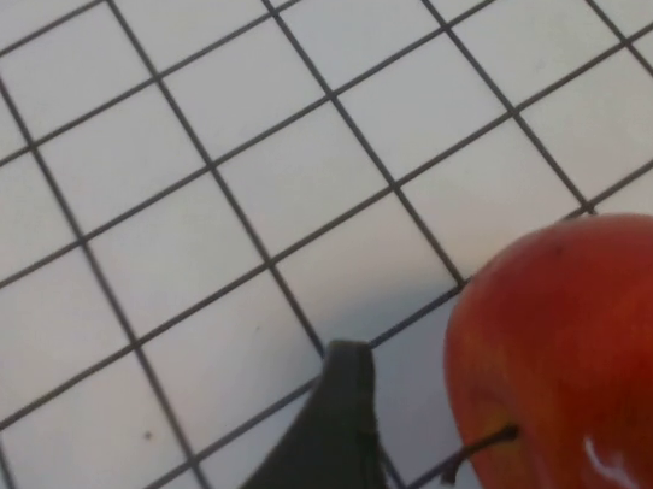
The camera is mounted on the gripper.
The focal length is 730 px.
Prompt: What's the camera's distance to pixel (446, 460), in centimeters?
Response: 20.4 cm

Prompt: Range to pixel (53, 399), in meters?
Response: 0.217 m

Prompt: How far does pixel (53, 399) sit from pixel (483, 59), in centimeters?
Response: 17.0 cm

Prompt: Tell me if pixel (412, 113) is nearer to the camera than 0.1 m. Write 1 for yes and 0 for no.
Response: 0

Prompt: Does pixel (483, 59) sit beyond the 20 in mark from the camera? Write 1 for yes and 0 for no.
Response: 0

